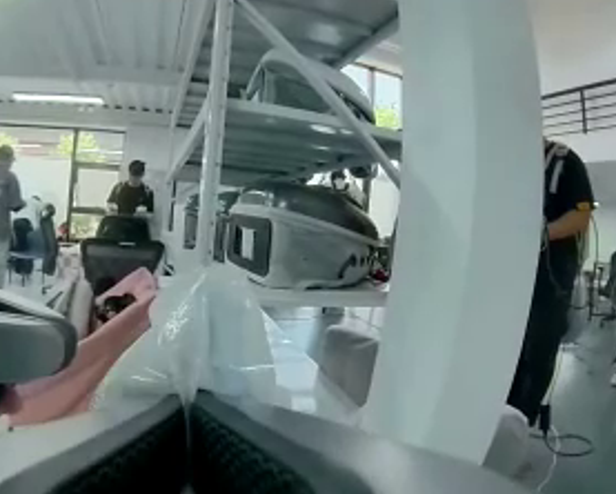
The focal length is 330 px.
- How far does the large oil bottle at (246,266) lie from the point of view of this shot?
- not in view
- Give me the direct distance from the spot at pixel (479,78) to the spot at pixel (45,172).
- 175.4 inches
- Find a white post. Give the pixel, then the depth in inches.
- (465,161), 24.7 inches
